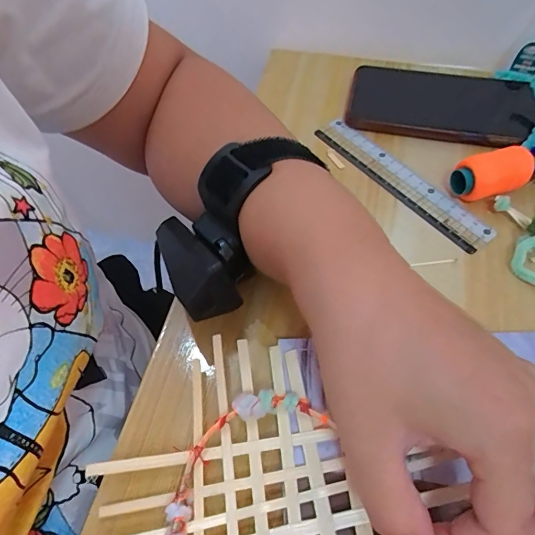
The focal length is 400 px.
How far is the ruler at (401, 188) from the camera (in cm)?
30.4
